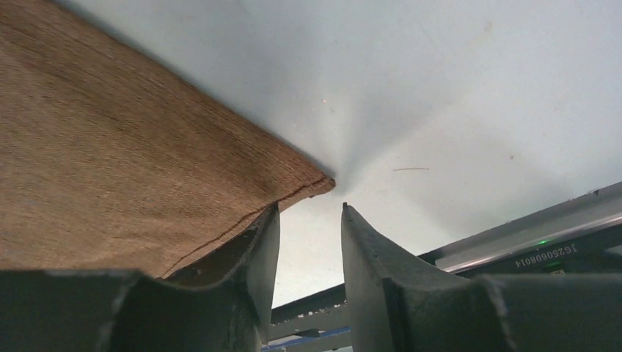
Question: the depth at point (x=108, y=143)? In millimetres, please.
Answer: 127 mm.

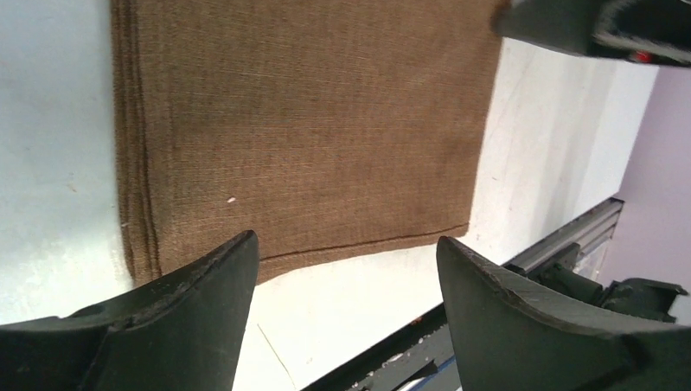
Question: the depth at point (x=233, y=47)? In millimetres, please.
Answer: 155 mm.

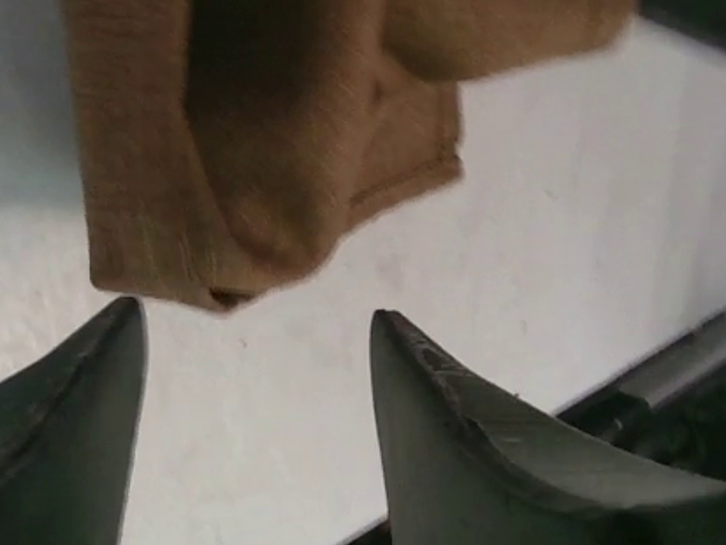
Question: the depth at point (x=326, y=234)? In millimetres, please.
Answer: 170 mm.

